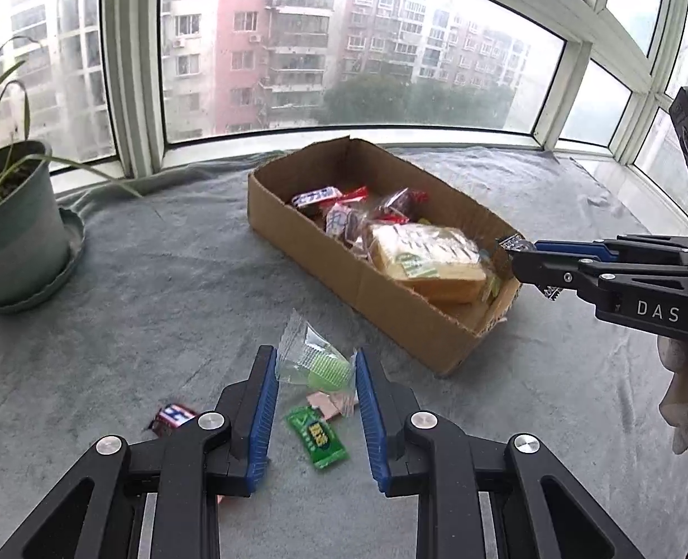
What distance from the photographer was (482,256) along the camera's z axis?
32.9cm

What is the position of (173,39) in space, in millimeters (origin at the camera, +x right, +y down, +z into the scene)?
(-196, -284, 296)

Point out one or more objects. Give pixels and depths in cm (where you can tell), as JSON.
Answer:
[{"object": "clear packet", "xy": [311, 362]}, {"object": "box", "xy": [363, 281], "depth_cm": 26.3}]

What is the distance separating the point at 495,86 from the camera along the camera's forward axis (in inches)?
22.64

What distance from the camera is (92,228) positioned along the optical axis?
302mm

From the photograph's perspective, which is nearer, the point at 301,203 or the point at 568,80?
the point at 301,203

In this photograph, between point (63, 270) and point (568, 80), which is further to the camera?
point (568, 80)

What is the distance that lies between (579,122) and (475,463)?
116.2 centimetres

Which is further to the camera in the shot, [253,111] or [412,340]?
[253,111]

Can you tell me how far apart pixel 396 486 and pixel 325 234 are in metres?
0.21

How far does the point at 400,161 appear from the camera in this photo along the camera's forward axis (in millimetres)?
380

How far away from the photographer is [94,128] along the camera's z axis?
1.055ft

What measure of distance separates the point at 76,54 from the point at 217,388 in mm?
402

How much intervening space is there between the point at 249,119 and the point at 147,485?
467mm

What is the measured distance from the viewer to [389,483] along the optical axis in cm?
6.6

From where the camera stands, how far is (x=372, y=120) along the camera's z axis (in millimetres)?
526

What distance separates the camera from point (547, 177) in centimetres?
61.7

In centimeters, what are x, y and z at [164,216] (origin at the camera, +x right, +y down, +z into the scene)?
(-19.5, -6.8, 33.5)
